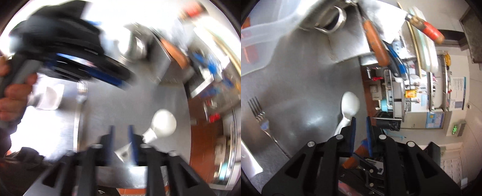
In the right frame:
**How far is the spot at column 402, row 112 from me, looking through this camera? A rough figure will do. Reply in plain English.**
In this image, the depth of the spot at column 402, row 112 is roughly 2.1 m.

**In terms of distance from the camera, does the spot at column 423, row 128 exceed the spot at column 399, row 100? True or false?**
true

**How much distance lies between the spot at column 399, row 100 and the spot at column 402, row 112, point to point? A rough figure will do. Reply in plain English.**
The actual distance between the spot at column 399, row 100 and the spot at column 402, row 112 is close to 0.3 m.

